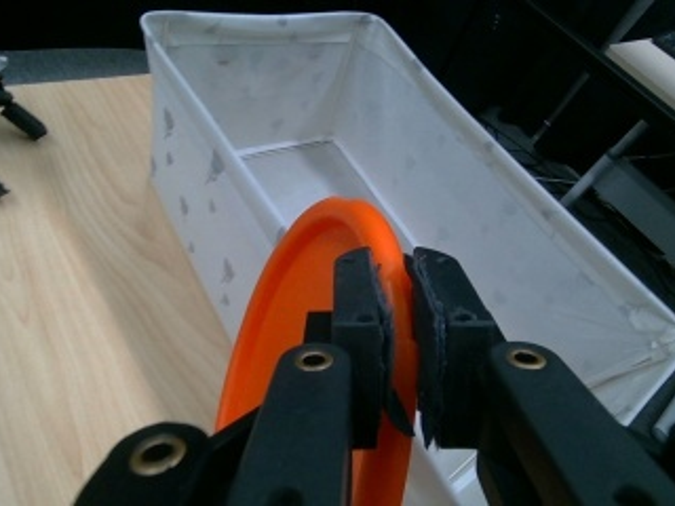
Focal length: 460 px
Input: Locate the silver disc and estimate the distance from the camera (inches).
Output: no silver disc in view
Input: Tell me the distance from the viewpoint to the bin at pixel (x=500, y=211).
Output: 19.0 inches
